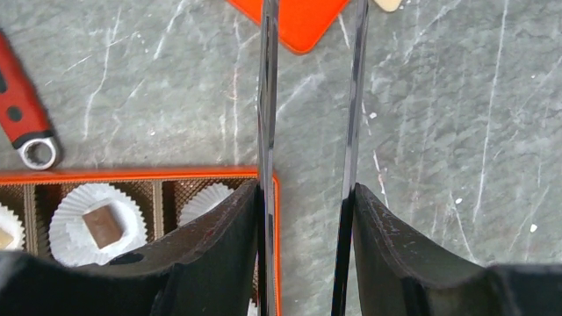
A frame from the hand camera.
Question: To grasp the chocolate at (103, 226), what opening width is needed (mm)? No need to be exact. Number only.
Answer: 26

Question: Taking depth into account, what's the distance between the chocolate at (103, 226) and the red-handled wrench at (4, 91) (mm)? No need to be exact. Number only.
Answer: 148

